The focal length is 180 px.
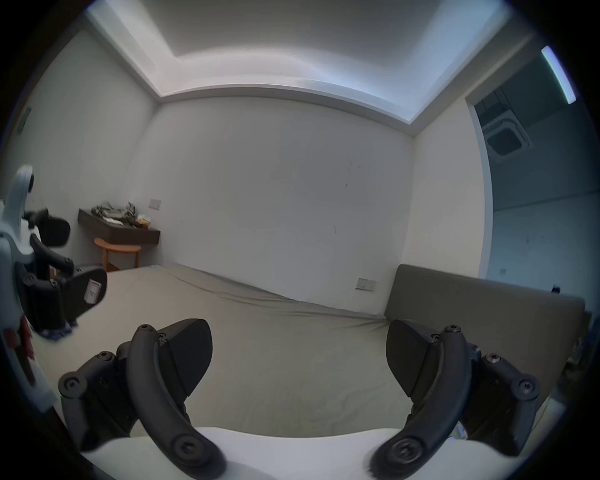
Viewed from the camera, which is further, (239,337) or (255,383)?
(239,337)

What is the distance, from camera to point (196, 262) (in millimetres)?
1421

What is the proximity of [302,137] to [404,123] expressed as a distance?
1.073 m

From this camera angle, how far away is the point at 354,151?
57.35 inches

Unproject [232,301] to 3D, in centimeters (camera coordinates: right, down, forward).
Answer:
(-43.1, 39.1, 104.3)

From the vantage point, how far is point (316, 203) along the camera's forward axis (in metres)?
1.445

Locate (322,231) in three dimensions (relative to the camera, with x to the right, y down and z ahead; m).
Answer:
(0.181, -0.072, 1.442)

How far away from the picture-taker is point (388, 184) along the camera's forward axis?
4.786ft

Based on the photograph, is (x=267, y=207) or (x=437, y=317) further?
(x=267, y=207)

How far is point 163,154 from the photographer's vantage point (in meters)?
1.418

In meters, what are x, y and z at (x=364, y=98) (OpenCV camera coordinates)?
(0.665, -1.460, 1.361)

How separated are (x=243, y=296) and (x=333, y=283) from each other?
0.732 meters

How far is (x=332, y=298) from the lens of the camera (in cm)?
143.4

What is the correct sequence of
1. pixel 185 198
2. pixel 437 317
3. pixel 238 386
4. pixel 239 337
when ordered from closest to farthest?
pixel 238 386 → pixel 239 337 → pixel 437 317 → pixel 185 198

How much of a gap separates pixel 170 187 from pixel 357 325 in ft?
6.807

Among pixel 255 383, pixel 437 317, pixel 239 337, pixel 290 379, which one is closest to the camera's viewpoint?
pixel 255 383

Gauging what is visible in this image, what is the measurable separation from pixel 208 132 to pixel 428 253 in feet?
7.405

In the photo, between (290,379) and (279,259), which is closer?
(290,379)

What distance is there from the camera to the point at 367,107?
4.294 feet

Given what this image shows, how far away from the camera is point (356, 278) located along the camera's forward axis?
4.727 ft

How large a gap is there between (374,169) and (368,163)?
0.073 m

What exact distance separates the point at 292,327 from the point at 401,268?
1.027 meters

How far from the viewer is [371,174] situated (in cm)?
145.7
